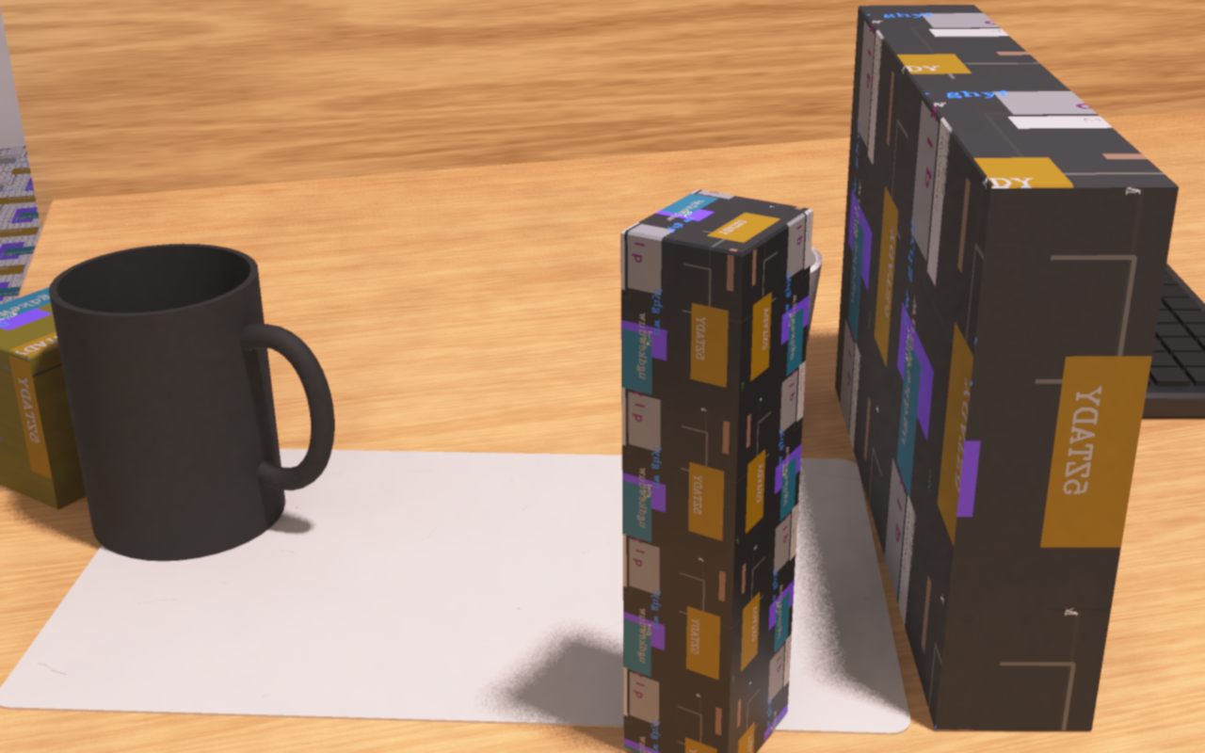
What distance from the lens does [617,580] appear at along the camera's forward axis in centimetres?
59.1

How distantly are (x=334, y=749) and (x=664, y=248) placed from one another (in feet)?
0.71

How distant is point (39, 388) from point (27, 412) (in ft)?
0.05

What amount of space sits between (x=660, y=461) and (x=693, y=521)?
0.83 inches

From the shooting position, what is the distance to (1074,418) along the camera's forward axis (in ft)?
1.48

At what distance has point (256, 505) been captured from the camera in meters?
0.62

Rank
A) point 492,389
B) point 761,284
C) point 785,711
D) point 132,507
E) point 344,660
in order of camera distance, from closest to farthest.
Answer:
point 761,284
point 785,711
point 344,660
point 132,507
point 492,389

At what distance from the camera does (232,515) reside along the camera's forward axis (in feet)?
2.01

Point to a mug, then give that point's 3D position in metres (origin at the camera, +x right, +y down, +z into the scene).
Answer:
(180, 399), at (-0.169, 0.009, 0.580)

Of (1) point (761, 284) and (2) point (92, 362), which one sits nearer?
(1) point (761, 284)

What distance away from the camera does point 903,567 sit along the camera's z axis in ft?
1.84

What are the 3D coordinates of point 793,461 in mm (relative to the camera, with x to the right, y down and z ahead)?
(61, 27, 464)

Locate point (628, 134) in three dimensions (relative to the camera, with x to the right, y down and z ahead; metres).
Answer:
(0.020, -0.191, 1.147)

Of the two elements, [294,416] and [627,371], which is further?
[294,416]

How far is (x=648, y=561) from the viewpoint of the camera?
1.505 ft

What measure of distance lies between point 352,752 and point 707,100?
2.489 feet

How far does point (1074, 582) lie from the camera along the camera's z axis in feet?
1.56

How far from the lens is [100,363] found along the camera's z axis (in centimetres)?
57.3
